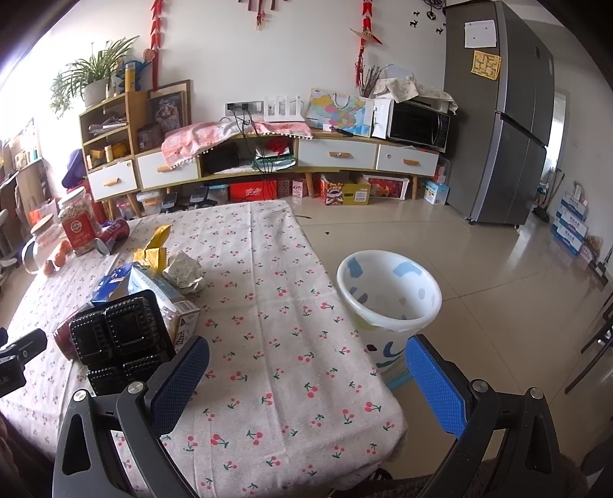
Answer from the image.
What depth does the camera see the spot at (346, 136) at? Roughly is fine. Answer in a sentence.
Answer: I'd say 1.20 m.
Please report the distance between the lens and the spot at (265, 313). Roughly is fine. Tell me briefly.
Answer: Estimated at 0.30 m.
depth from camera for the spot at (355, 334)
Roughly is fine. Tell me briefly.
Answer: About 0.29 m.
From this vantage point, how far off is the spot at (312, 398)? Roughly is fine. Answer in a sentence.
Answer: Its depth is about 0.21 m.
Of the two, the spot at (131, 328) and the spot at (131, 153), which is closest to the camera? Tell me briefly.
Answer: The spot at (131, 328), I think.
